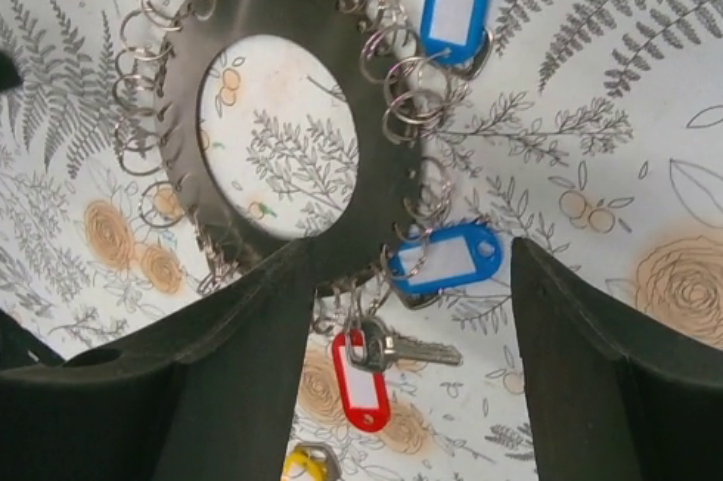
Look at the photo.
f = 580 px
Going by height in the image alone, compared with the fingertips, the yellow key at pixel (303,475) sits lower.
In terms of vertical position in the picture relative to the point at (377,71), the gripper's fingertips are further down.
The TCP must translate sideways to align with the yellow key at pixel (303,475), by 5.5cm left.
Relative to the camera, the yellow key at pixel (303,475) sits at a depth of 28.7cm.
